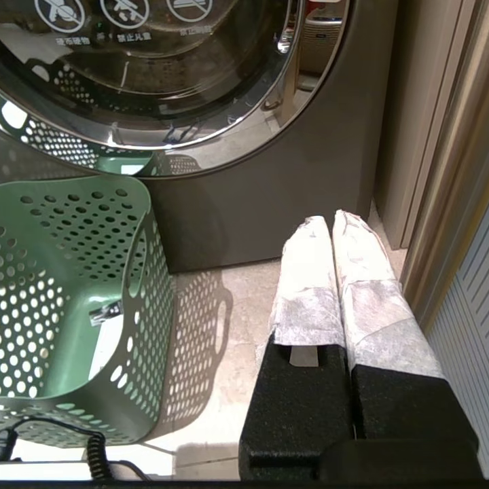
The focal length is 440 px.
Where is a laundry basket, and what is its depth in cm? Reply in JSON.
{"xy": [49, 245], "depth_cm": 80.9}
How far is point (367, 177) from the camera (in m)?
0.816
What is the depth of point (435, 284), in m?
0.442
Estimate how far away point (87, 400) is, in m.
0.551
